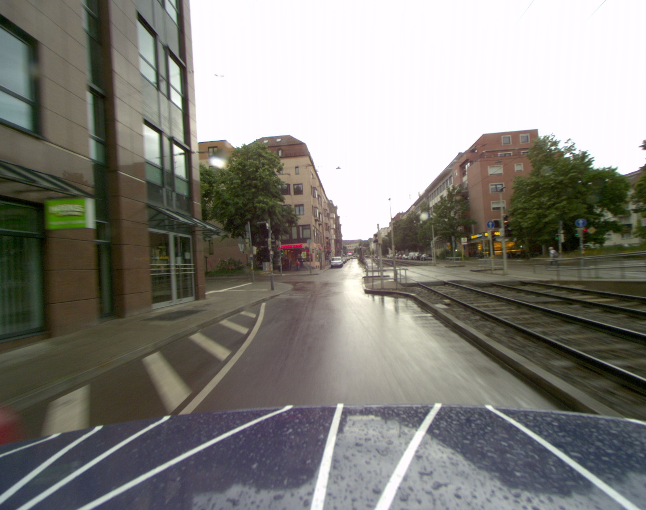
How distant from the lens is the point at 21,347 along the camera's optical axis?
559 cm

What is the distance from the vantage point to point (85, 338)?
648 cm

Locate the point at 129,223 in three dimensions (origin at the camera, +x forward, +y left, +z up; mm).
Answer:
(8276, 5249, 863)

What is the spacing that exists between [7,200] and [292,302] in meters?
8.31

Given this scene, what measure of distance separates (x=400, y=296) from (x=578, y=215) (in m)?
29.5

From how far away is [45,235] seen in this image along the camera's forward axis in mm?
6047

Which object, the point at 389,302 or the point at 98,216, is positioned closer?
the point at 98,216

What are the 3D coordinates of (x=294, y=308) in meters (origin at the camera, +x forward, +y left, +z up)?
(10.33, 0.95, -1.91)

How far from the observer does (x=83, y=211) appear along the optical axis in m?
6.03

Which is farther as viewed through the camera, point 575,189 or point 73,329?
point 575,189

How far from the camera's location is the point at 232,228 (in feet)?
123

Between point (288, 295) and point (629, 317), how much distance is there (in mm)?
12379

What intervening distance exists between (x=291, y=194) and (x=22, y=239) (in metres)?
40.3

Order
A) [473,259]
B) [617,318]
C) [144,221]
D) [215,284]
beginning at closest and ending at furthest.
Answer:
[617,318], [144,221], [215,284], [473,259]

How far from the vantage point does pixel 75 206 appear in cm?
657

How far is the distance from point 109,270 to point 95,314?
1.24m

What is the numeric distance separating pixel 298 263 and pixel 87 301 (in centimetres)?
3429

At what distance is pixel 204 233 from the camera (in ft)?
36.9

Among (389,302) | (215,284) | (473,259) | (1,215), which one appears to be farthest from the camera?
(473,259)

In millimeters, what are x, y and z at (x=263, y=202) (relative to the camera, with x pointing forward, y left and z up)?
(32024, 6298, 5645)

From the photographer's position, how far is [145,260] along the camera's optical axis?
8.75m

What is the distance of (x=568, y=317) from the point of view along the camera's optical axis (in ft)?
24.3
